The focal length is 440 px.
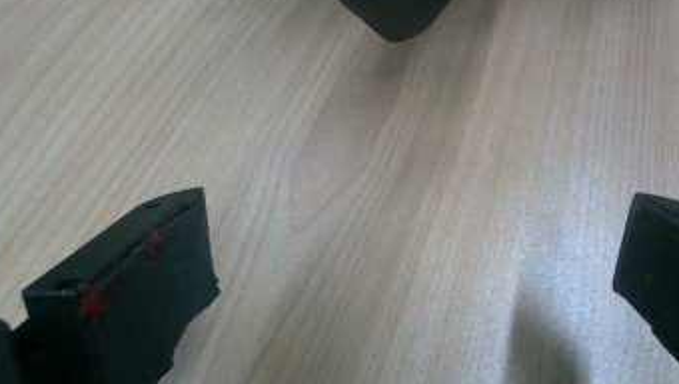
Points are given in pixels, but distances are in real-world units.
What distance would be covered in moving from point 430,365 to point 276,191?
6.8cm

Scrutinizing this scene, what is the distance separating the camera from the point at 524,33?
164mm

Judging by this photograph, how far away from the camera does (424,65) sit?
0.16 metres

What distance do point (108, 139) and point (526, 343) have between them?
146 millimetres

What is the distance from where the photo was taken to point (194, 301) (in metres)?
0.08

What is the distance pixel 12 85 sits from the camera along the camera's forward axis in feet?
0.56

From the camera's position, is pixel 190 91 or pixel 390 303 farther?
pixel 190 91

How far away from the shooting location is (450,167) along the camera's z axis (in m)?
0.14

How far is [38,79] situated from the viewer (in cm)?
17.2

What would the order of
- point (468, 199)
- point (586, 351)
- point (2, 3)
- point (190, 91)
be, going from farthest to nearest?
1. point (2, 3)
2. point (190, 91)
3. point (468, 199)
4. point (586, 351)

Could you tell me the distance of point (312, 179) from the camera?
0.454 ft

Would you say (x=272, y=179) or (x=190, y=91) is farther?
(x=190, y=91)

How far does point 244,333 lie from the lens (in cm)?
11.6

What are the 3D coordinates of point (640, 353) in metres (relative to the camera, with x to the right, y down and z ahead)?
(0.077, 0.041, 0.104)

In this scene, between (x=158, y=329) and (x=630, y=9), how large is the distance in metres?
0.20

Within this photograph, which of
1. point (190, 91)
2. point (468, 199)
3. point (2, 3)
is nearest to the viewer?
point (468, 199)

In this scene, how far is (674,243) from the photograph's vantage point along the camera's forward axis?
7.2 cm

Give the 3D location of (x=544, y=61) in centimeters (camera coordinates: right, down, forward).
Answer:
(7.6, -4.9, 15.6)

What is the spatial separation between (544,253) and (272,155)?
0.291ft

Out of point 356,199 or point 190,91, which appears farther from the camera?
point 190,91

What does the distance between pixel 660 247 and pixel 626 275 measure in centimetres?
1.2

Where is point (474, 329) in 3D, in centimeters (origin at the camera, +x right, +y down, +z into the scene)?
(3.5, 3.6, 11.1)

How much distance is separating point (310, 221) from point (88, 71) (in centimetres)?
11.0
